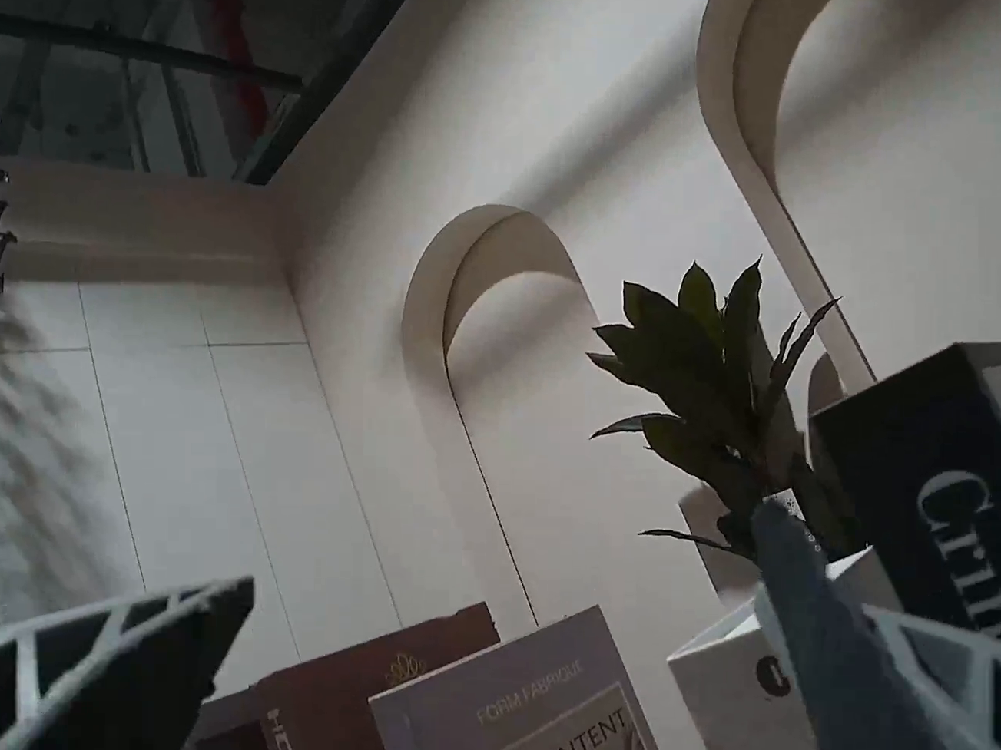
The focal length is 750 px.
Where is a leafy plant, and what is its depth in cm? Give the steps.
Location: (698, 352)
Edge pixels: (703, 271), (733, 553)
Span in pixels = √((733 − 703)² + (553 − 271)²) = 284 px
True span ≈ 59.4 cm
Distance = focal length × true span / span in pixels = 750 × 59.4 / 284 = 156.9 cm
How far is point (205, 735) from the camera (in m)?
0.46
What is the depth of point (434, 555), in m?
2.44
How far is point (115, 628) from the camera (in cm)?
8.5
